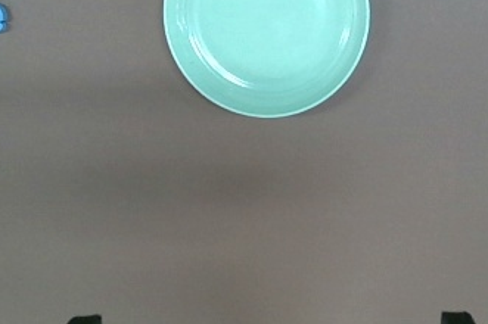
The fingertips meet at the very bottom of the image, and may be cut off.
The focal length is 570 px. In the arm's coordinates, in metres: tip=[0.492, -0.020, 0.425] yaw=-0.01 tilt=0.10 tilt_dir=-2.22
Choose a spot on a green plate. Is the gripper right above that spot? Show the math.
Green plate: at (266, 6)
Spot straight below the gripper: (318, 97)
Offset right in the picture ~ -0.052 m
Offset up in the picture ~ 0.088 m
Picture right, in the arm's axes = (cos(yaw), sin(yaw)) = (cos(-0.01), sin(-0.01)) = (1.000, -0.010)
Picture up, in the arm's axes = (-sin(yaw), cos(yaw)) = (0.010, 1.000)
Move = offset right * picture right + offset up * picture up = -0.052 * (1.000, -0.010) + 0.088 * (0.010, 1.000) = (-0.051, 0.089) m
Target = tip + move = (0.492, -0.020) + (-0.051, 0.089) = (0.441, 0.069) m
Length of the move = sqrt((-0.051)**2 + 0.089**2) = 0.103 m
Lined up (within 0.02 m)? 0.103 >= 0.02, so no
